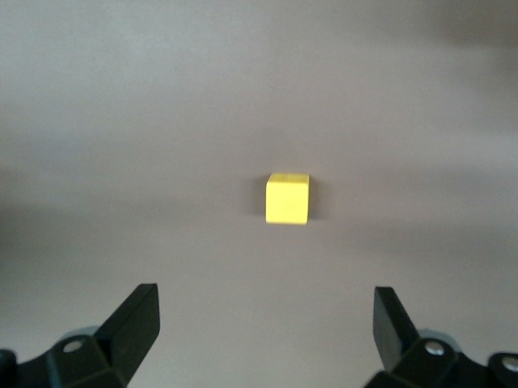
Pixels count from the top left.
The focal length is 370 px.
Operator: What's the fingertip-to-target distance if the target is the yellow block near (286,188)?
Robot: Around 26.6 cm, I'd say.
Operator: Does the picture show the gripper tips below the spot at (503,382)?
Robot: No.
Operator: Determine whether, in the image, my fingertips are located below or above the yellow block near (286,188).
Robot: The fingertips appear below the yellow block near (286,188) in the image.
